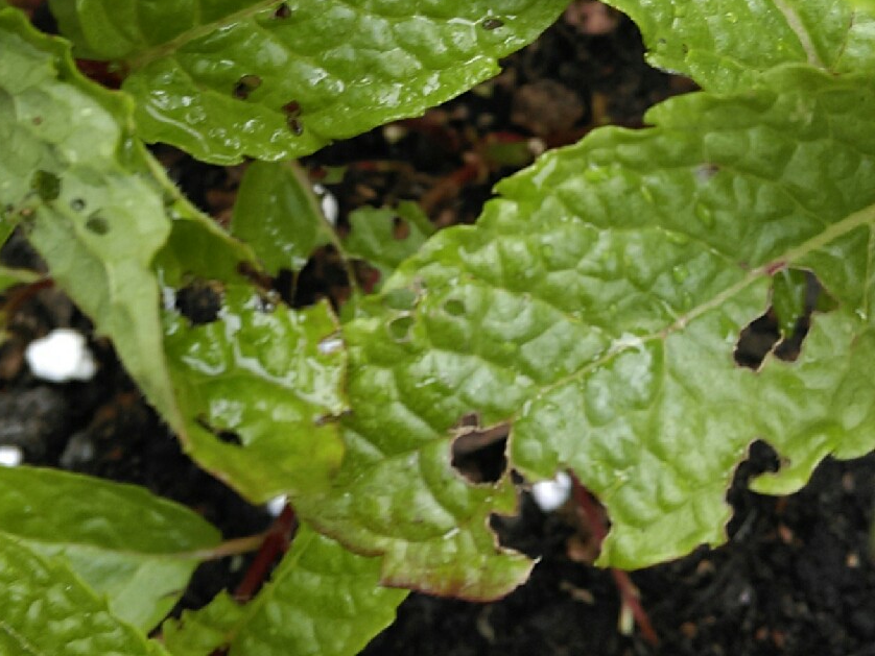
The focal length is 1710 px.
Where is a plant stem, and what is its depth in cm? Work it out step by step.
Location: (617, 573)
Edges: (572, 472), (652, 644)
Size in the image = √((652 - 572)² + (644 - 472)²) = 190 px
Physical size ≈ 2.2 cm
Distance from the camera = focal length · physical size / size in the image = 1710 · 2.2 / 190 = 19.8 cm
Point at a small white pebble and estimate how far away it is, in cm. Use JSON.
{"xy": [62, 357], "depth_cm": 20.7}
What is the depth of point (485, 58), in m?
0.163
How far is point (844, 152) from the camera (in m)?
0.159
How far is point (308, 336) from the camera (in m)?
0.156
